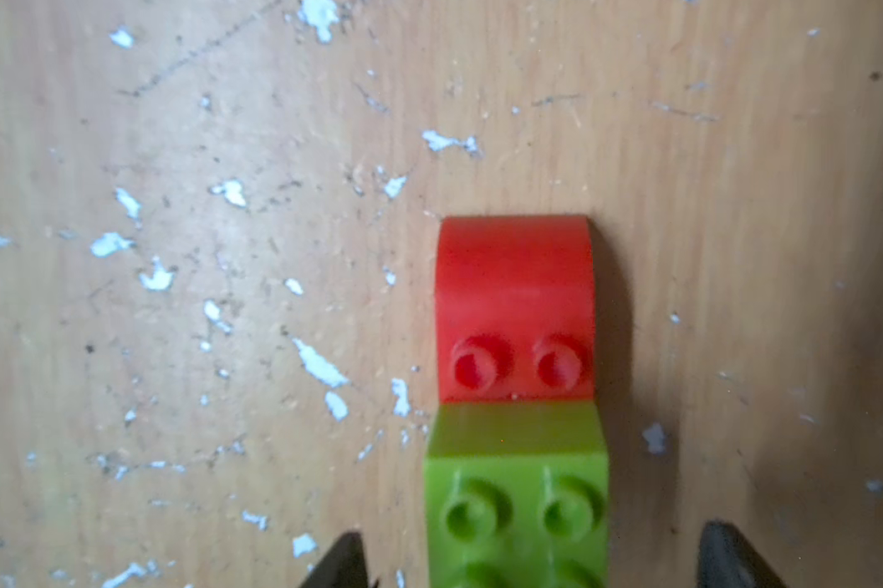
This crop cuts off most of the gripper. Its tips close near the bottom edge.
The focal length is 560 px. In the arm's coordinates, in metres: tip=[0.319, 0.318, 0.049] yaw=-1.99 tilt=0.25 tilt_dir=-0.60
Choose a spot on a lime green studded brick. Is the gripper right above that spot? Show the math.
Lime green studded brick: at (515, 462)
Where the gripper would land: (526, 553)
Gap right in the image: about -0.002 m
Gap up in the image: about 0.017 m
Image right, in the arm's axes = (cos(yaw), sin(yaw)) = (cos(-1.99), sin(-1.99)) = (-0.407, -0.913)
Image up, in the arm's axes = (-sin(yaw), cos(yaw)) = (0.913, -0.407)
Move = gap right * image right + gap up * image up = -0.002 * (-0.407, -0.913) + 0.017 * (0.913, -0.407) = (0.016, -0.005) m
Goal = tip + move = (0.319, 0.318) + (0.016, -0.005) = (0.335, 0.313) m
Length of the move = sqrt(0.016^2 + (-0.005)^2) = 0.017 m
Lined up (within 0.02 m)? 0.017 < 0.02, so yes
